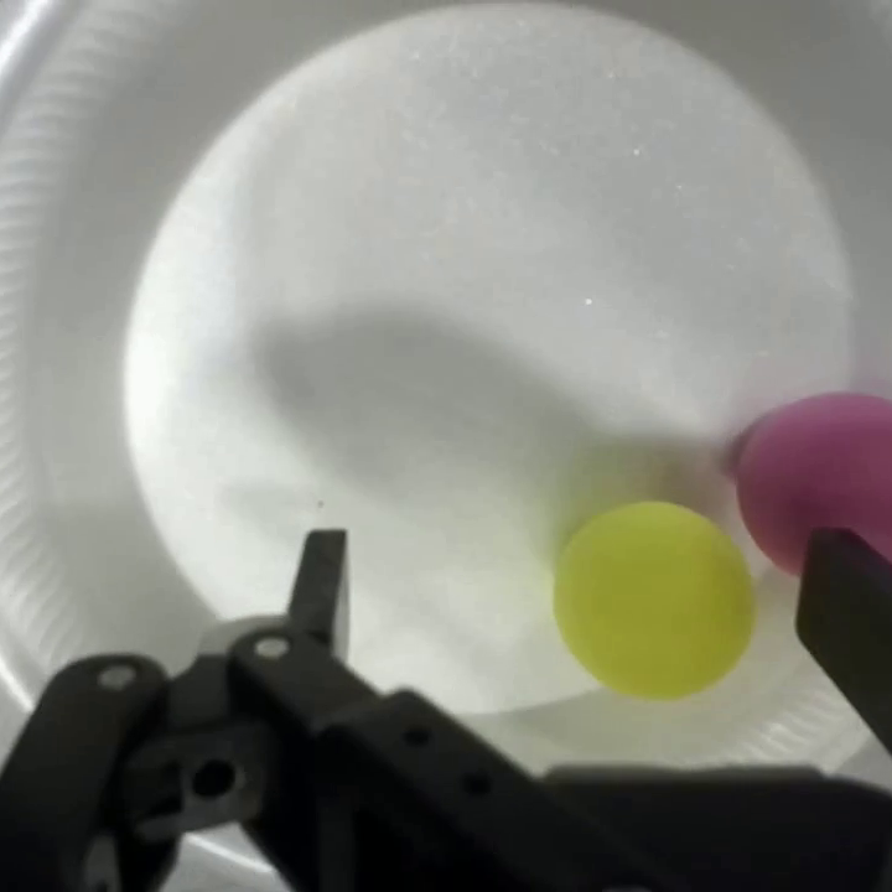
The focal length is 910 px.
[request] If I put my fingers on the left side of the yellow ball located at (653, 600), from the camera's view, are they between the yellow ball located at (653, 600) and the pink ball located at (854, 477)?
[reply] no
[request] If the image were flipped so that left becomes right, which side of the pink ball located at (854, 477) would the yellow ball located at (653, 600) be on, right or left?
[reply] right
